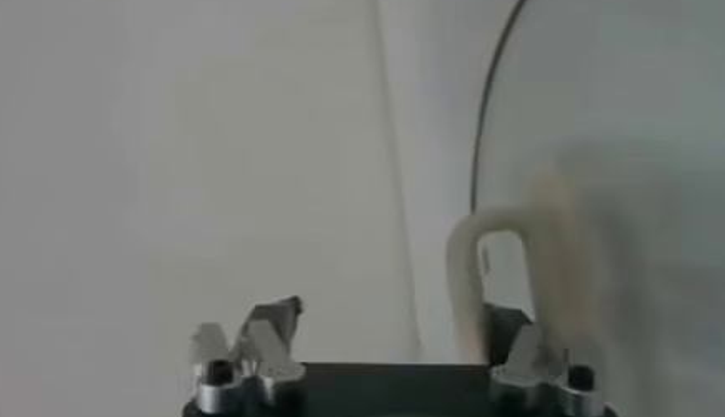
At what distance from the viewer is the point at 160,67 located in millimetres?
514

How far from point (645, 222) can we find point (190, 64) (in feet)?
1.444

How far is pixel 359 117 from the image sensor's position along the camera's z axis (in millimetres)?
536

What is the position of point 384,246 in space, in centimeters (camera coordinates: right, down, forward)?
(2.1, 3.6, 53.8)

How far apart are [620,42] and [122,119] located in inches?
17.72

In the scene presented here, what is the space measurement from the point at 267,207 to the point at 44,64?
0.807ft

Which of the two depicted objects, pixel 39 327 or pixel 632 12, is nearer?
pixel 632 12

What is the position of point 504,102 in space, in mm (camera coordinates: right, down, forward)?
(76, -57, 293)

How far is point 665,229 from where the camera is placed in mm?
188

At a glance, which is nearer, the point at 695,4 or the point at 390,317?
the point at 695,4

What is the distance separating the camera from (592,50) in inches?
8.30

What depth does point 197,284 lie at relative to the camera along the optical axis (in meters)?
0.519

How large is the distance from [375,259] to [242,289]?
130 mm

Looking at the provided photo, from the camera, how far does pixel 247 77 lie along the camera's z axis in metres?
0.524

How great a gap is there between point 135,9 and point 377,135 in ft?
0.854

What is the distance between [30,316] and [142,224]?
0.418 ft

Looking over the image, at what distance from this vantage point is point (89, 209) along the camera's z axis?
19.97 inches

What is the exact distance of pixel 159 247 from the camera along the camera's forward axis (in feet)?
1.689

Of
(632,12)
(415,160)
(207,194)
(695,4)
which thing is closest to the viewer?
(695,4)

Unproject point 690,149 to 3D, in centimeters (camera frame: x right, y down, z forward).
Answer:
(10.6, -1.9, 17.4)

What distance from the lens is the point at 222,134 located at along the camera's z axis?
0.521 meters

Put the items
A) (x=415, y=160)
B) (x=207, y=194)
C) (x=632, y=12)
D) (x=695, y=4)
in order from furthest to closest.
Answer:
(x=207, y=194)
(x=415, y=160)
(x=632, y=12)
(x=695, y=4)
